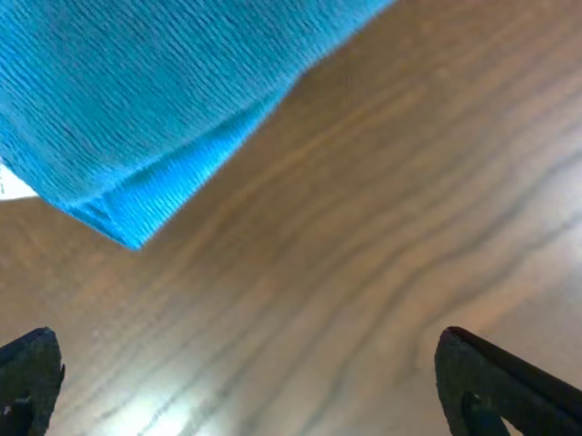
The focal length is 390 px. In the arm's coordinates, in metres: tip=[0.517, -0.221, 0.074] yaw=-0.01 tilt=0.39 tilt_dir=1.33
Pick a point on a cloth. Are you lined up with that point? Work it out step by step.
Cloth: at (115, 92)
Going straight down, the gripper lands at: (226, 285)
Error right in the picture ≈ -0.035 m
Error up in the picture ≈ 0.071 m
Picture right, in the arm's axes = (cos(yaw), sin(yaw)) = (cos(-0.01), sin(-0.01)) = (1.000, -0.010)
Picture up, in the arm's axes = (-sin(yaw), cos(yaw)) = (0.010, 1.000)
Move = error right · picture right + error up · picture up = -0.035 · (1.000, -0.010) + 0.071 · (0.010, 1.000) = (-0.034, 0.071) m
New position = tip + move = (0.517, -0.221) + (-0.034, 0.071) = (0.483, -0.150) m
Length of the move = √((-0.034)² + 0.071²) = 0.079 m
Lined up (within 0.02 m)? 0.079 ≥ 0.02, so no
